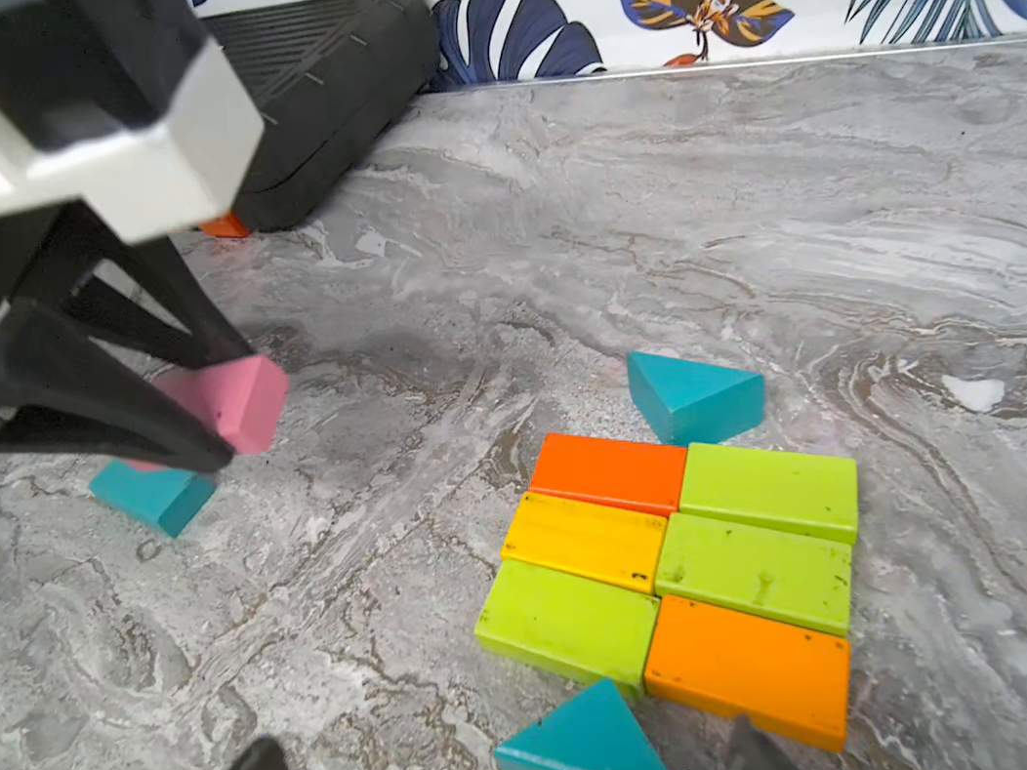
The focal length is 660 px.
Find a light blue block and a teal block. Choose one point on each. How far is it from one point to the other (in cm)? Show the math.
Light blue block: pixel (161, 496), depth ≈ 31.4 cm
Teal block: pixel (701, 402), depth ≈ 26.2 cm
Offset across the image ≈ 24.7 cm
Depth offset = 31.4 − 26.2 = 5.2 cm
Total distance = √(offset across the image² + depth offset²) = √(24.7² + 5.2²) = 25.2 cm
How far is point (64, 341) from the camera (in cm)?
19.3
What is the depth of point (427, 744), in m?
0.226
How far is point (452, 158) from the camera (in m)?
0.524
